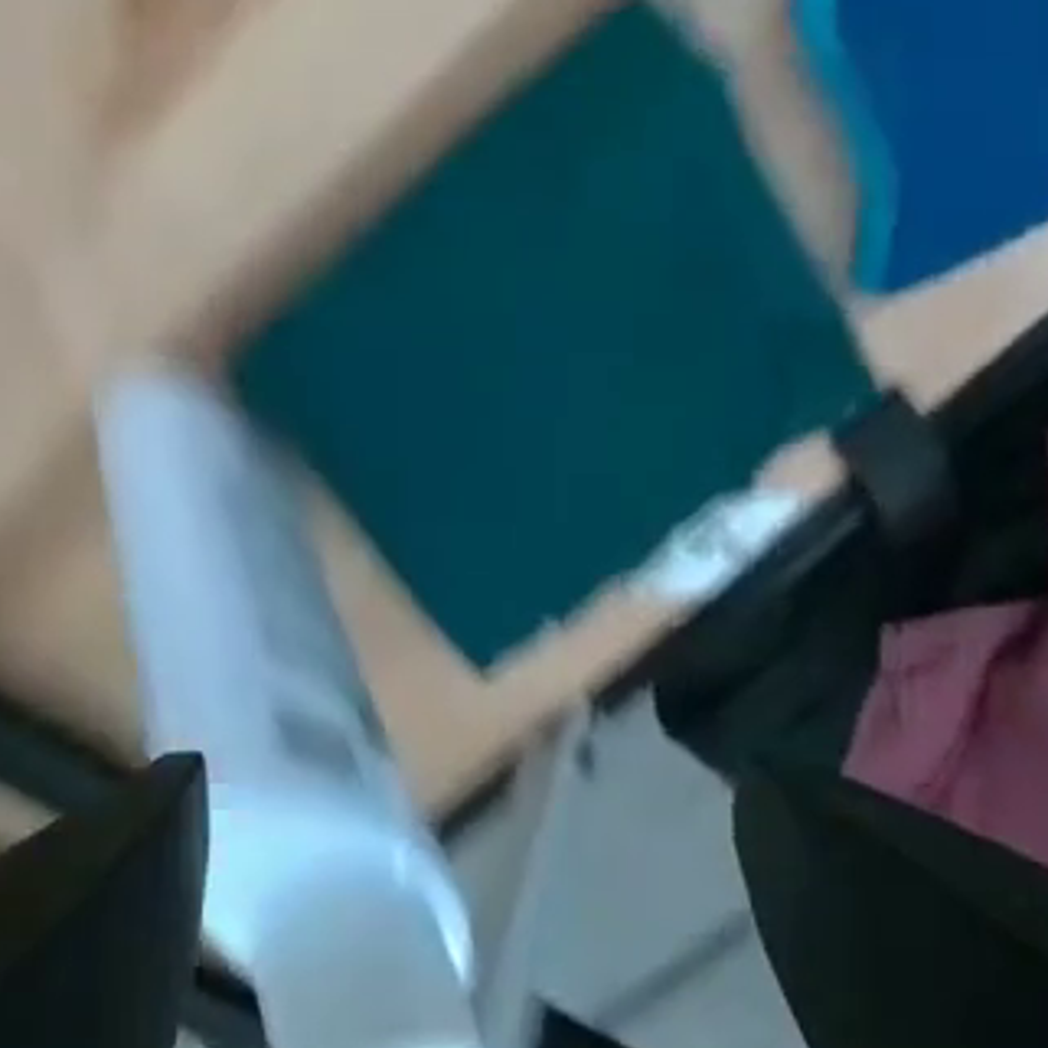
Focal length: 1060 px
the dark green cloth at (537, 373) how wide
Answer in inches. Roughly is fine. Around 5 inches
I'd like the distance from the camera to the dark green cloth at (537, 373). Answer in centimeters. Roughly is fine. Around 27 centimeters
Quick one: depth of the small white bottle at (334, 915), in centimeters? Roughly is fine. Around 15 centimeters
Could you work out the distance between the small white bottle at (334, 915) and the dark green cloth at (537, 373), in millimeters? Around 164 millimeters
